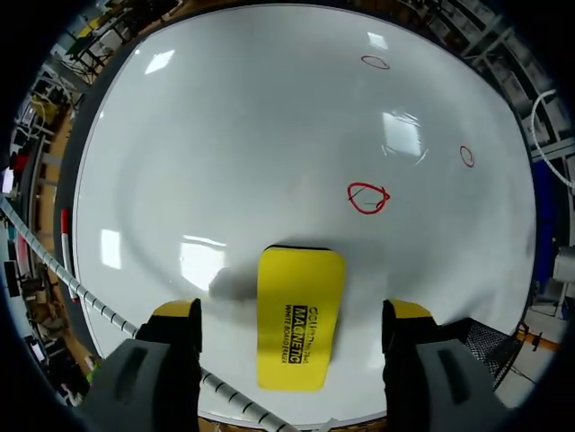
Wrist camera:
**Distance of the yellow eraser at (299, 314) from the lens? Use inches.**
3.9 inches

**depth of the spot at pixel (380, 321)
Use inches.**
5.0 inches

**Tell me how far into the scene the spot at pixel (384, 89) sits, measured from the camera. Use inches.**
5.4 inches

**In this picture, how far from the camera is the spot at pixel (410, 294)? Use inches.**
5.0 inches

**What's the depth of the spot at pixel (402, 88) in this frame? Use inches.**
5.4 inches

**distance camera the spot at pixel (331, 78)
Use inches.**
5.3 inches

**Distance of the spot at pixel (366, 160) from the lens? Use inches.**
5.2 inches

**Depth to the spot at pixel (186, 158), please. Use inches.**
5.1 inches

